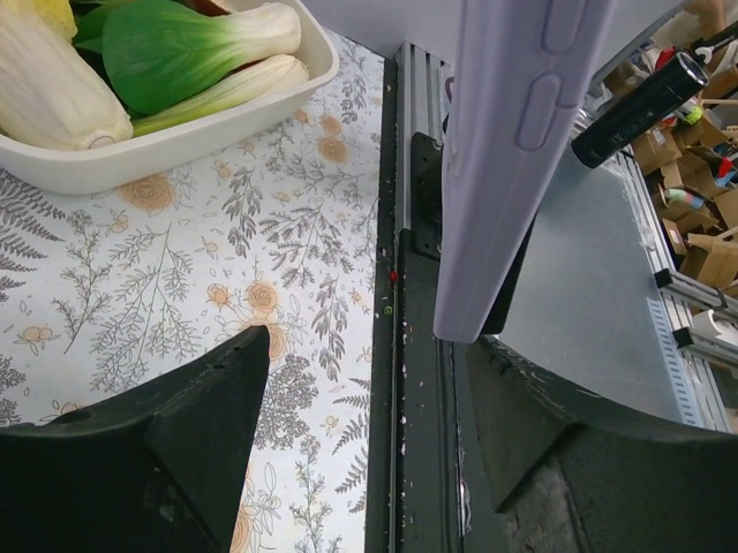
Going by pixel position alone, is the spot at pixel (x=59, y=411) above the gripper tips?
No
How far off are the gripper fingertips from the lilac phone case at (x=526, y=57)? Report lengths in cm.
About 10.9 cm
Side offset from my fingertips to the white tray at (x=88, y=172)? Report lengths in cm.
Left: 20.4 cm
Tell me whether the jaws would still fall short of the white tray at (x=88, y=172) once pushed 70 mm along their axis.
Yes
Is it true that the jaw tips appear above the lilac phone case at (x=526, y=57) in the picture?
No
